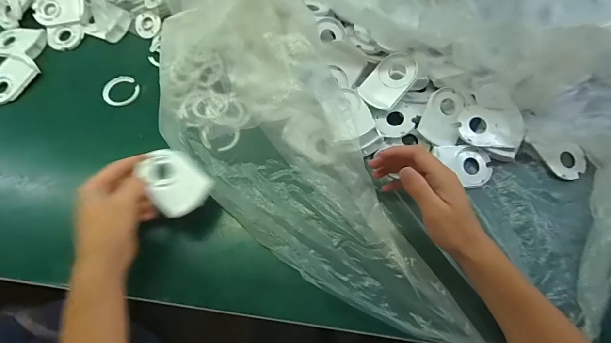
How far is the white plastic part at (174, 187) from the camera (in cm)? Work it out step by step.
Edges: (146, 153), (198, 207)
Actual size ≈ 8.9 cm
Apparent size = √((198 - 146)² + (207 - 153)²) = 75 px
Focal length ≈ 350 px
Distance = focal length × actual size / apparent size = 350 × 8.9 / 75 = 41.5 cm
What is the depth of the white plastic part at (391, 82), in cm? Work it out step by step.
Edges: (411, 57), (368, 104)
Actual size ≈ 8.6 cm
Apparent size = √((411 - 368)² + (104 - 57)²) = 64 px
Distance = focal length × actual size / apparent size = 350 × 8.6 / 64 = 47.0 cm
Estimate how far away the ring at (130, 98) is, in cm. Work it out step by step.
Edges: (101, 91), (140, 91)
Actual size ≈ 5.8 cm
Apparent size = 140 - 101 = 39 px
Distance = focal length × actual size / apparent size = 350 × 5.8 / 39 = 52.1 cm
